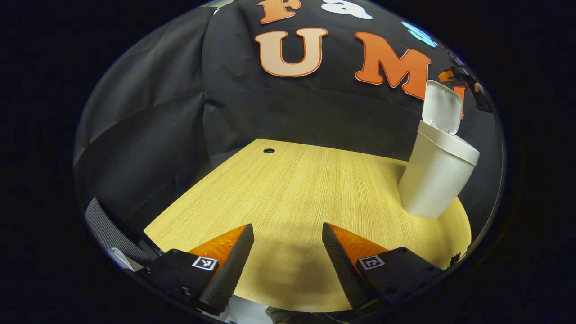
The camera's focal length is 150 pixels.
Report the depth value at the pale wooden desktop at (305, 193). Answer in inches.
14.9

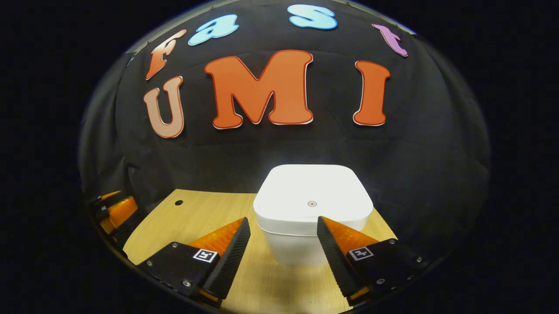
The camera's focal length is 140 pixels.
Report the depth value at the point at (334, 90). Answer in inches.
14.5

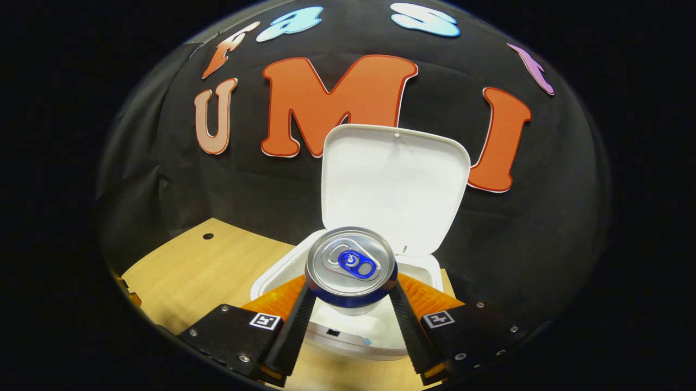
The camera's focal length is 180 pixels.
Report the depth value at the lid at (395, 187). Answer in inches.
8.0

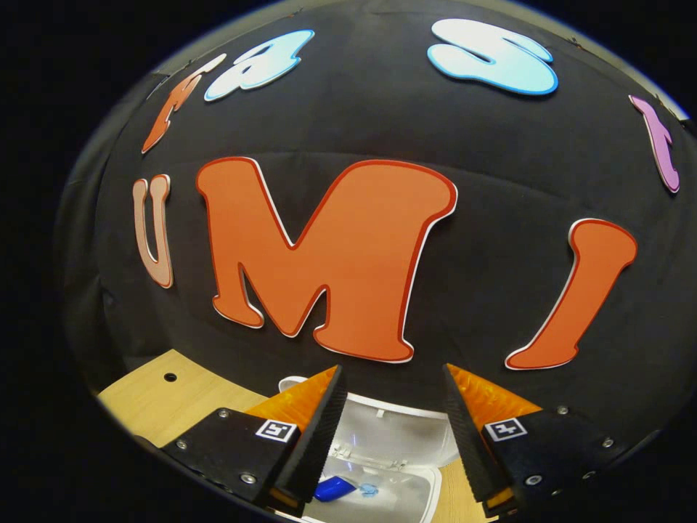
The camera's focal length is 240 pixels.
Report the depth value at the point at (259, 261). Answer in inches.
11.5

